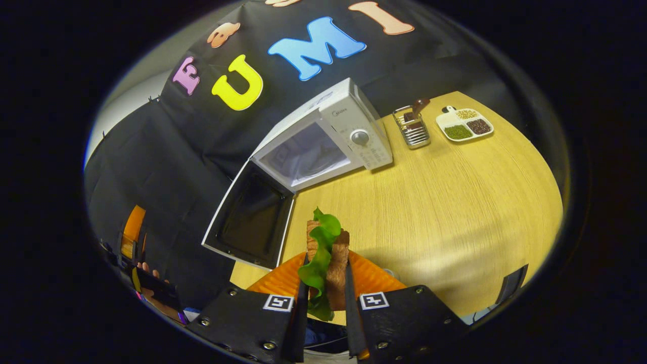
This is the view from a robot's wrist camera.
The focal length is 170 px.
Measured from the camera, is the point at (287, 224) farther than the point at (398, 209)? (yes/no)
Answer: Yes.
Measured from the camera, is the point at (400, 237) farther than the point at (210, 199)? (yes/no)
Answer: No.
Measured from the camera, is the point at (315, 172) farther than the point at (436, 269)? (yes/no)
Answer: Yes.
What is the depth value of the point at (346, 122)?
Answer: 33.7 cm.
